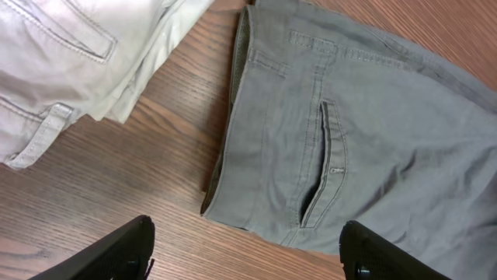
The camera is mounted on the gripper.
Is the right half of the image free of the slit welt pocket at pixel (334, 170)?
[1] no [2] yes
1

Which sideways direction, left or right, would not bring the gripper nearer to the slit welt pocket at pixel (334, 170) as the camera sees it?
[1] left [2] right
1

